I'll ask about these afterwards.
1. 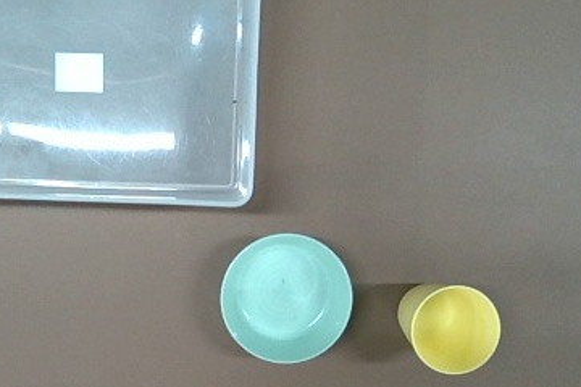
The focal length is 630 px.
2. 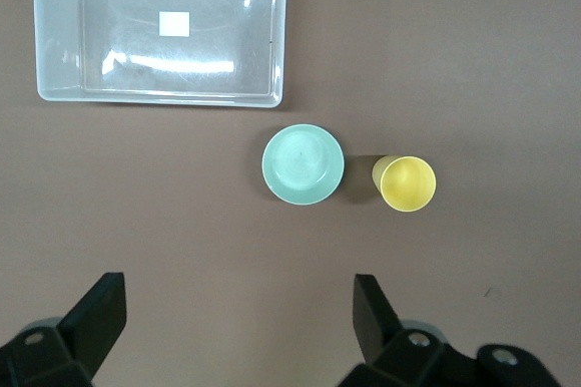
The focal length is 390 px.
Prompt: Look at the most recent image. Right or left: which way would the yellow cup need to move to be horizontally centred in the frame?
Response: left

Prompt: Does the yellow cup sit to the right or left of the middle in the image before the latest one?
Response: right

